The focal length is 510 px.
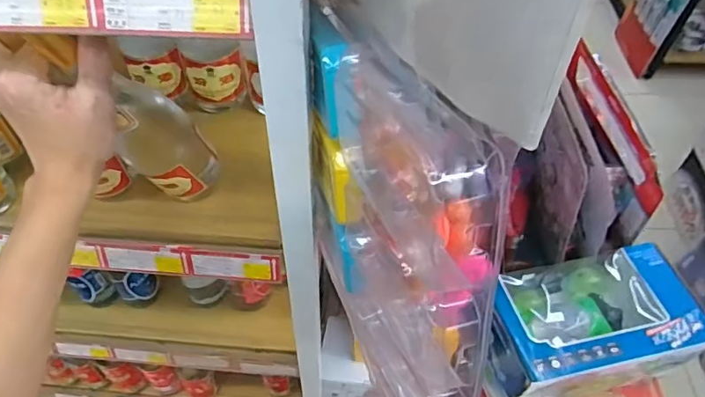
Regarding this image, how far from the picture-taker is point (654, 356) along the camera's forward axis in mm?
753

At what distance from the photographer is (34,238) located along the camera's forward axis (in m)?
0.374

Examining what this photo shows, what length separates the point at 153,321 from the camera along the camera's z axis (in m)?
0.808

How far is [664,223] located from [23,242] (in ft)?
7.480

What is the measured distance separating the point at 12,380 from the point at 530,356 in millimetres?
621

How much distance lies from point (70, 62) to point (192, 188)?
0.624 ft

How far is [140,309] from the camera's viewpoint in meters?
0.812

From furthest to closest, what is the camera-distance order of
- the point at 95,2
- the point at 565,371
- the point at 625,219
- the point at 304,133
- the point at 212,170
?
the point at 625,219 → the point at 565,371 → the point at 212,170 → the point at 304,133 → the point at 95,2

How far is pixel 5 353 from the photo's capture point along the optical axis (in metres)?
0.355

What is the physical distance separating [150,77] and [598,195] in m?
0.600

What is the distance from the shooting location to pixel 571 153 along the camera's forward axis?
0.662 meters

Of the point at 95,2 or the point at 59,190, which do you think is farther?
the point at 59,190

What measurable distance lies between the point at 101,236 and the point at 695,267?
74.91 inches

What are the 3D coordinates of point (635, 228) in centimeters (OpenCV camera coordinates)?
(42.5, 4.6, 82.2)

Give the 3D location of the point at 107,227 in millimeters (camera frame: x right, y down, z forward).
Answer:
(-260, 31, 522)

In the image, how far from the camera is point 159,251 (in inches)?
20.85

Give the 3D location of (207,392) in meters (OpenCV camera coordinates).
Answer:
(-0.274, 0.364, 0.933)

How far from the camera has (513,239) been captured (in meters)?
0.904

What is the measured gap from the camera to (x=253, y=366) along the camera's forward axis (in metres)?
0.768

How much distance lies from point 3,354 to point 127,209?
8.36 inches

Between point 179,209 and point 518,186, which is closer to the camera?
point 179,209

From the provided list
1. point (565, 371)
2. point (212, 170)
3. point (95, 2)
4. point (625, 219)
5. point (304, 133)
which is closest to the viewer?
point (95, 2)

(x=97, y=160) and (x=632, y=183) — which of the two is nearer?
(x=97, y=160)
